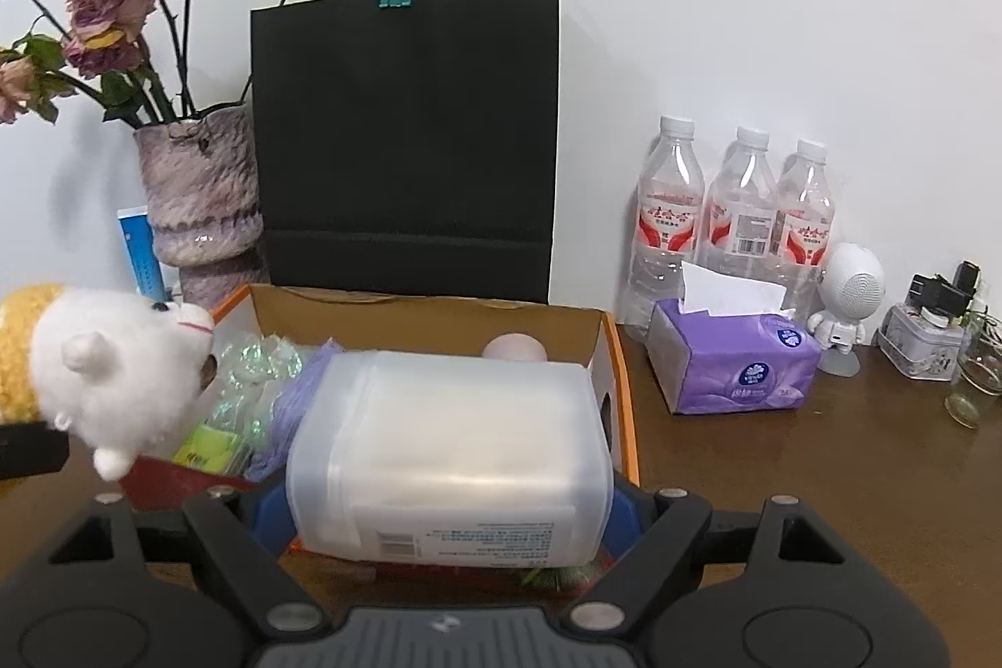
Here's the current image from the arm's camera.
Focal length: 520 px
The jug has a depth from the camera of 12 cm.
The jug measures 7 cm across.
